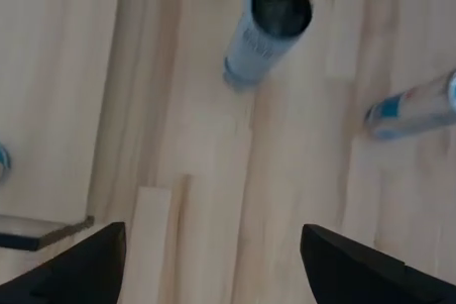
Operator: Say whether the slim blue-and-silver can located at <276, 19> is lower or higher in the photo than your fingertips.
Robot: higher
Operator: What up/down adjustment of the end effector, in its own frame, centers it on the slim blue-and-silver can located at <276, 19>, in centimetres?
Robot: 9.4 cm up
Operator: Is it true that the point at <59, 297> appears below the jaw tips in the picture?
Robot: yes
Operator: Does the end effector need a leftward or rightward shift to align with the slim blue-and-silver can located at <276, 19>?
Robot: right
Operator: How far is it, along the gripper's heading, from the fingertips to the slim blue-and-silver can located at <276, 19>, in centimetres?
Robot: about 21.4 cm
